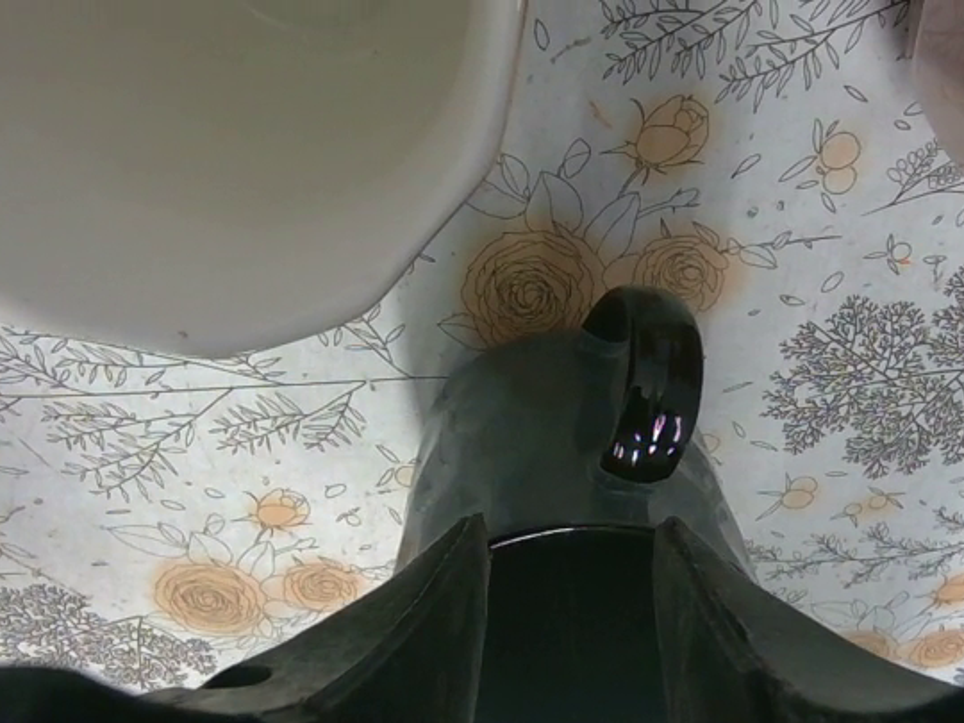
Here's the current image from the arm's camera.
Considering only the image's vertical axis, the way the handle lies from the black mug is up.
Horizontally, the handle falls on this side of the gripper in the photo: right
